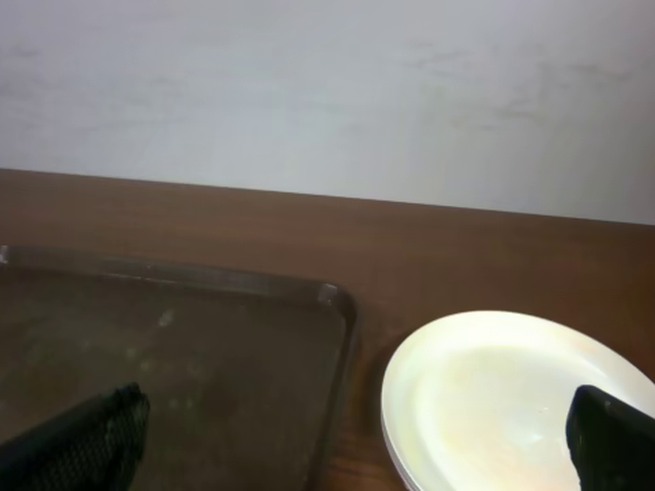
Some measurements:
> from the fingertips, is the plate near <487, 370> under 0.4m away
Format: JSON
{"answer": true}
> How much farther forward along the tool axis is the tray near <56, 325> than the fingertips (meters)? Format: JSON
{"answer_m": 0.232}
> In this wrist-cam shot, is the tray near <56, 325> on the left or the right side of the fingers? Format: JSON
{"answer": "left"}
